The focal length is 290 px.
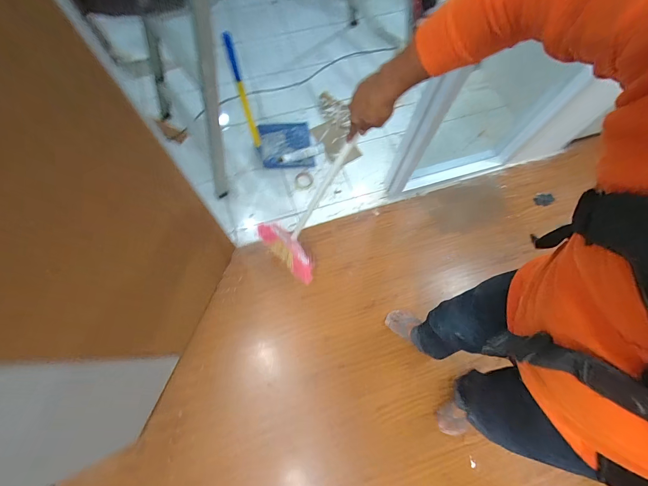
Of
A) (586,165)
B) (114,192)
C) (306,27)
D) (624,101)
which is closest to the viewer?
(624,101)

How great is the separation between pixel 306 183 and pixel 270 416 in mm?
1040

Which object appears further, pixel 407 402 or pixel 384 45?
pixel 384 45

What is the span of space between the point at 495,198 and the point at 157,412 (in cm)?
180.2

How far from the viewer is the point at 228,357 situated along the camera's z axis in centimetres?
120.0

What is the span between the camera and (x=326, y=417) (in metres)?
1.16

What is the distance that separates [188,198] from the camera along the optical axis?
3.097 ft

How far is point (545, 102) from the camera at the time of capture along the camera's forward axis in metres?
1.27

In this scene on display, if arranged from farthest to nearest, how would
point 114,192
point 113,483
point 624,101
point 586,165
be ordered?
point 586,165 > point 113,483 > point 114,192 > point 624,101

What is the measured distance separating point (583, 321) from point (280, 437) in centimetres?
116.7

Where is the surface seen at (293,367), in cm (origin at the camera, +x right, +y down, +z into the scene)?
(-12.4, 51.0, 121.0)

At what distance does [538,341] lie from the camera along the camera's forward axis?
35.3 centimetres

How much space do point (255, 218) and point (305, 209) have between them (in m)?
0.25

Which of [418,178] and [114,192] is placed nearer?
[114,192]

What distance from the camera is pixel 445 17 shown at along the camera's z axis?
37.9 cm

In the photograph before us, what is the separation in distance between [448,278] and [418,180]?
49.0 cm

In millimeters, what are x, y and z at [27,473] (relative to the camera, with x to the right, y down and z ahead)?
(-1029, 800, 1022)

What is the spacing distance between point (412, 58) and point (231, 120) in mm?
1353

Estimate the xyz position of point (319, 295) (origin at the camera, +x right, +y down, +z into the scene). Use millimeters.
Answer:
(-19, 234, 1308)

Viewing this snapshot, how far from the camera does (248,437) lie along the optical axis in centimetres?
113.6

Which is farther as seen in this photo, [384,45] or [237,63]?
[384,45]

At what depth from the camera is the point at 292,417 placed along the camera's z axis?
3.791 ft

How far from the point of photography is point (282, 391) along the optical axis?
3.850 feet
